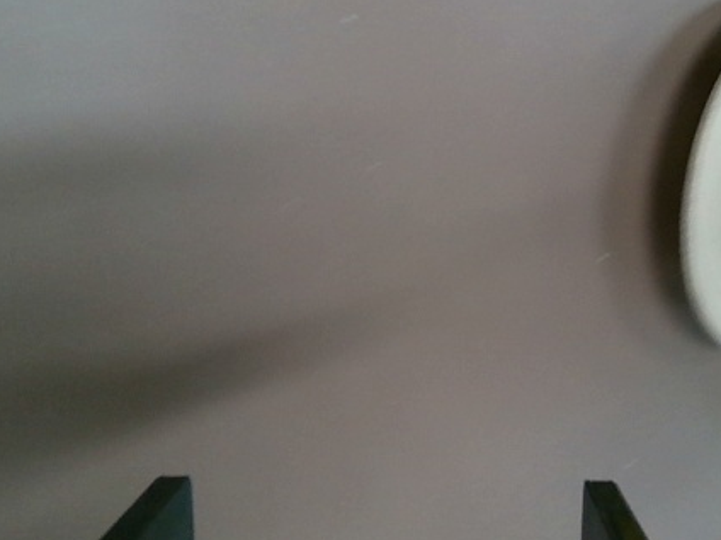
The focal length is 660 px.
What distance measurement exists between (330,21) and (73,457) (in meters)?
0.236

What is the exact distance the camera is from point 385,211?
357 millimetres

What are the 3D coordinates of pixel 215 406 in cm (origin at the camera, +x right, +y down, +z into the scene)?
(-7.2, 6.8, 34.3)

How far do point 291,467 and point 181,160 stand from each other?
0.178m

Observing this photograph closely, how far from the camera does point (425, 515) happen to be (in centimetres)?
42.8

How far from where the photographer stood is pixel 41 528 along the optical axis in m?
0.320

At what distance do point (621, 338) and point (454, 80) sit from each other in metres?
0.240

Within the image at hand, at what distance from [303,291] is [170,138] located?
100 millimetres

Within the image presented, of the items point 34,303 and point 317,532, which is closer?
point 34,303

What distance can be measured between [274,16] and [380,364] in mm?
195

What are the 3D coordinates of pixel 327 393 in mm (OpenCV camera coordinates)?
(-18, 68, 371)

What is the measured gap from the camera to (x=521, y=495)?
466 mm

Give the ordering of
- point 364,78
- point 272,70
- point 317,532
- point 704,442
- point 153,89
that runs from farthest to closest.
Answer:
point 704,442 → point 317,532 → point 364,78 → point 272,70 → point 153,89

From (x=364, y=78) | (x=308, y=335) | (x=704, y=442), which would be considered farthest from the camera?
(x=704, y=442)

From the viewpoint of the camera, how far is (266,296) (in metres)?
0.339

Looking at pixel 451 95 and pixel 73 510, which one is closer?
pixel 73 510

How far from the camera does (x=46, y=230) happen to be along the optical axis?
287mm

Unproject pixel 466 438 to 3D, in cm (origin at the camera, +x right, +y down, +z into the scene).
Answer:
(6.9, 11.0, 42.8)

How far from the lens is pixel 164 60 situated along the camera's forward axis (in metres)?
0.290

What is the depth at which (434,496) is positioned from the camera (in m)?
0.428

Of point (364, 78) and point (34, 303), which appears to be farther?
point (364, 78)

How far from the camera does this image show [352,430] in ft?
1.263
